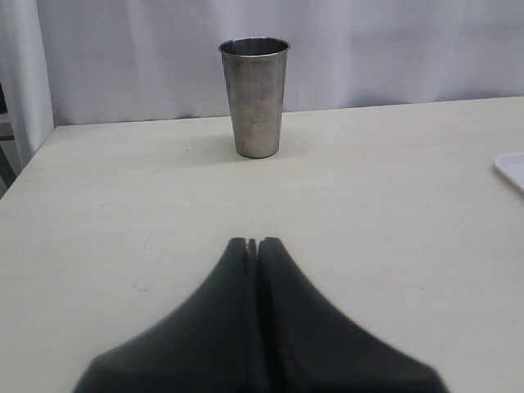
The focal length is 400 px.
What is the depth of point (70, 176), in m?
0.526
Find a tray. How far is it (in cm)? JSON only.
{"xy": [512, 168], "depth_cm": 50.4}
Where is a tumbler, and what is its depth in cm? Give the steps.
Location: (255, 95)
Edge pixels: (254, 38), (254, 158)
Size in the image = 158 - 38 = 120 px
Physical size: about 15.9 cm
Distance from the camera = focal length * physical size / size in the image = 400 * 15.9 / 120 = 53.0 cm
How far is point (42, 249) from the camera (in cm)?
40.6
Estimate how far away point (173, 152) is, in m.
0.575
